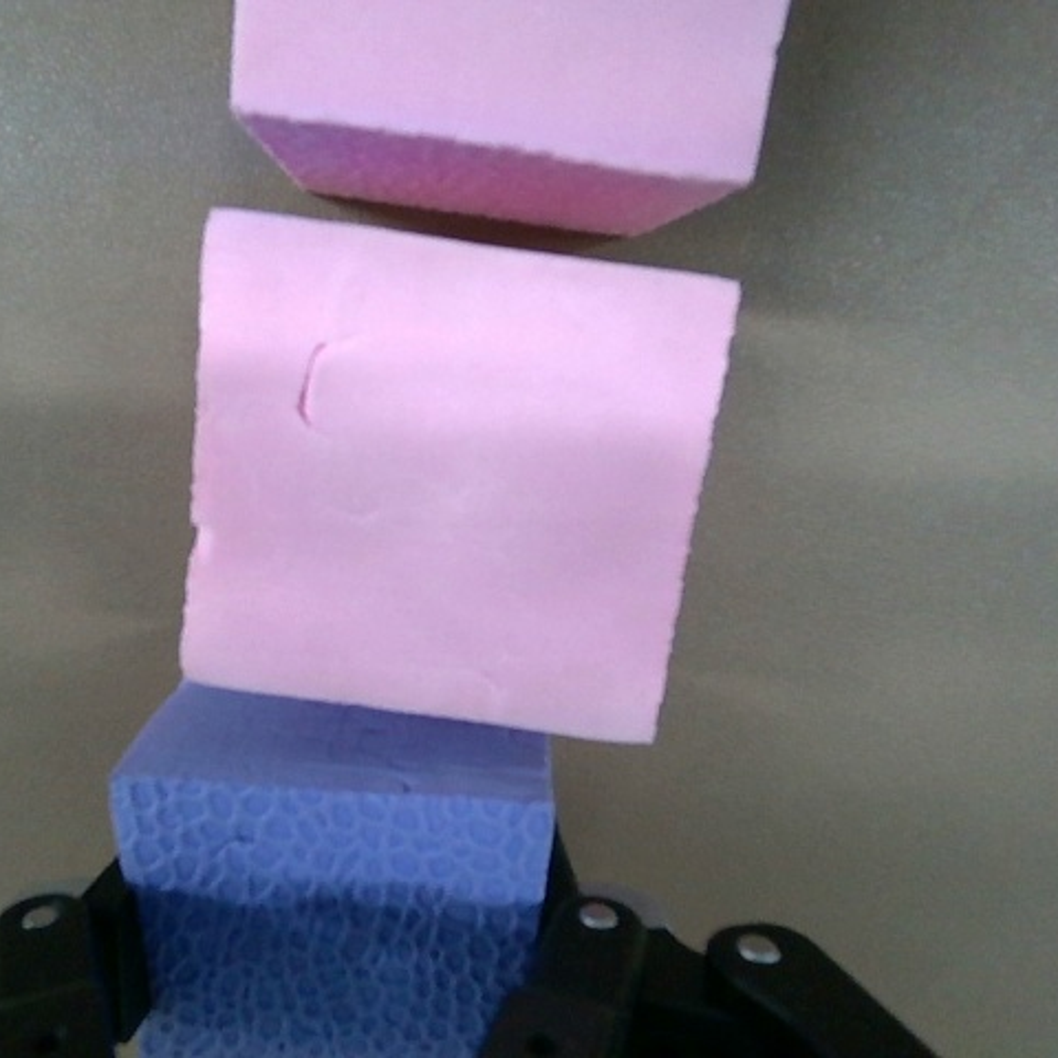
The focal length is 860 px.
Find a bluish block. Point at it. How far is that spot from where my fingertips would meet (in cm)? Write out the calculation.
Where the fingertips would meet: at (356, 861), depth ≈ 16.4 cm
Bluish block: at (331, 860), depth ≈ 11.2 cm
Forward = object depth - fingertip depth = 11.2 - 16.4 = -5.2 cm
Right of the fingertips ≈ 0.0 cm
Down from the fingertips ≈ -2.0 cm
Straight-line distance = √(forward² + right² + down²) = √((-5.2)² + 0.0² + (-2.0)²) = 5.6 cm
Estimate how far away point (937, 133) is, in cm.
14.3
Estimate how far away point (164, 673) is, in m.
0.17
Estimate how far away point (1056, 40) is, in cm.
13.9
